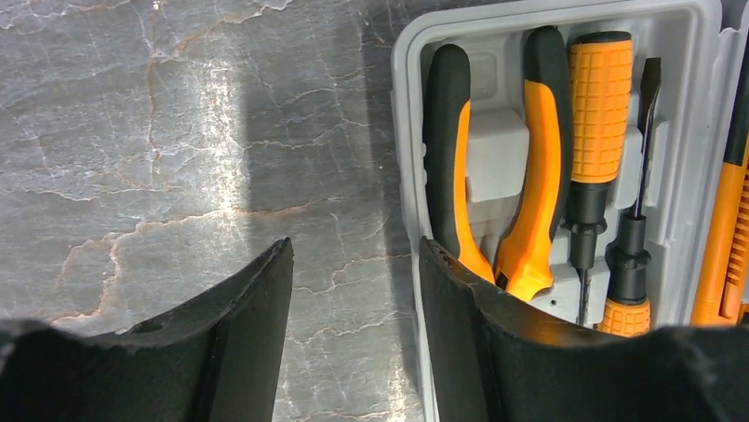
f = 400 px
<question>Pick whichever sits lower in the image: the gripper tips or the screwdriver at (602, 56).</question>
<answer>the gripper tips</answer>
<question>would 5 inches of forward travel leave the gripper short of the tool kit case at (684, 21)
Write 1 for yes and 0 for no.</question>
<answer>0</answer>
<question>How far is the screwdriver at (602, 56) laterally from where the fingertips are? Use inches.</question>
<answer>right by 3.2</answer>
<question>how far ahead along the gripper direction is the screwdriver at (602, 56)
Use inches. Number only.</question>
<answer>1.6</answer>
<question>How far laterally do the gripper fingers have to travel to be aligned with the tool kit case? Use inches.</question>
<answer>right by 4.5</answer>
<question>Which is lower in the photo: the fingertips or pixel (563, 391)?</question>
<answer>pixel (563, 391)</answer>
